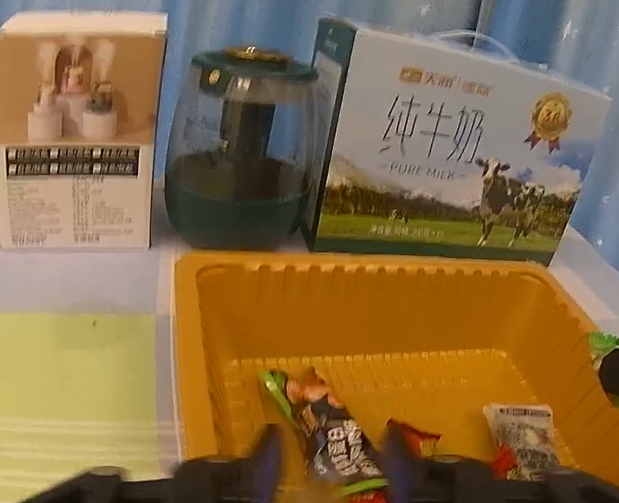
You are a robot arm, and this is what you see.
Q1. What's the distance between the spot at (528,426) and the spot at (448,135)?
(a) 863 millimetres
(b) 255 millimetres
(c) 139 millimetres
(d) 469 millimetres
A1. b

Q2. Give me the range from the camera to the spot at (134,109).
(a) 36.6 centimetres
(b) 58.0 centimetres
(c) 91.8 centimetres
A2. a

